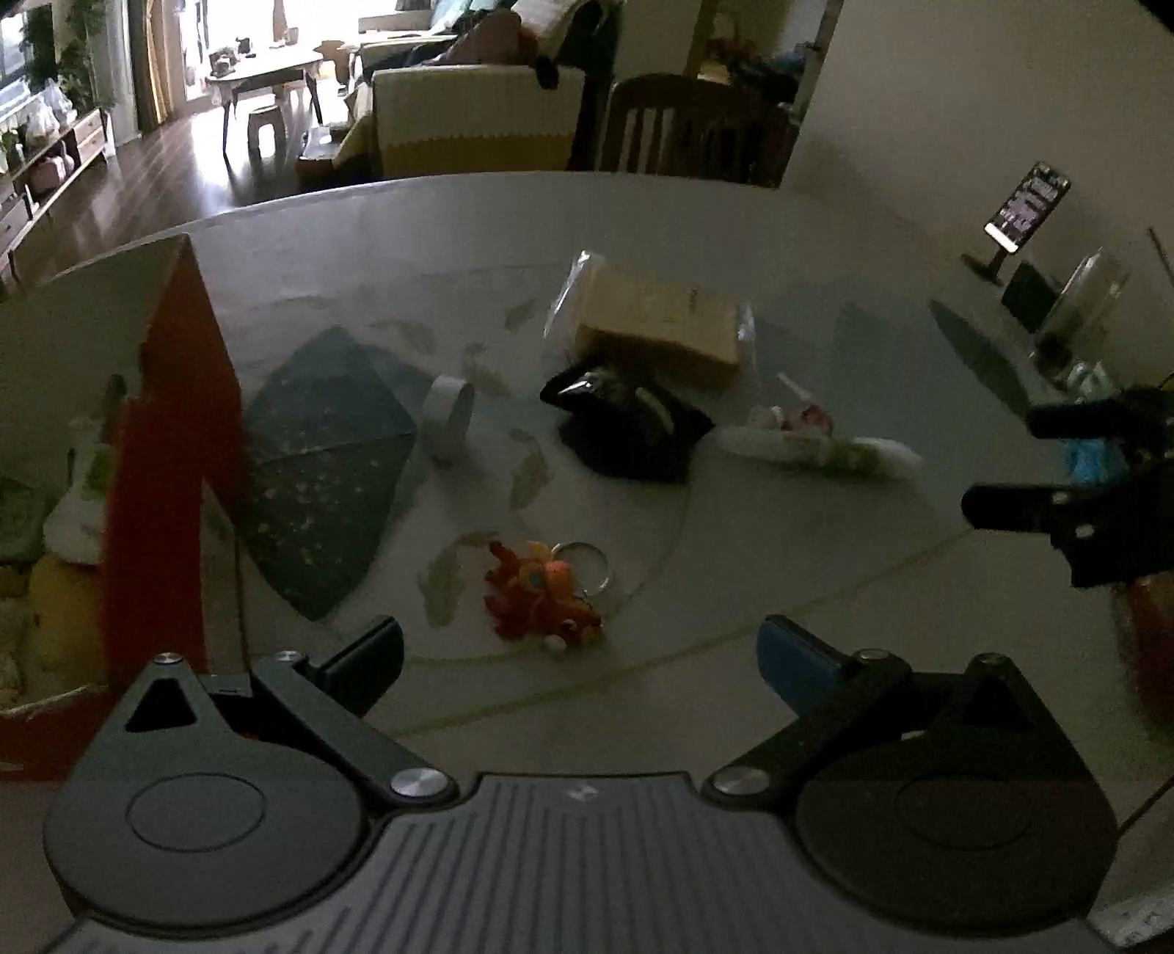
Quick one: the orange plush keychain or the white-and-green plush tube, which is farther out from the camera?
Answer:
white-and-green plush tube
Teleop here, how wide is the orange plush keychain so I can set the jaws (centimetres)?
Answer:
4.3
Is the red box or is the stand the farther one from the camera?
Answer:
stand
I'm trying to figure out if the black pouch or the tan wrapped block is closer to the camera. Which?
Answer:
black pouch
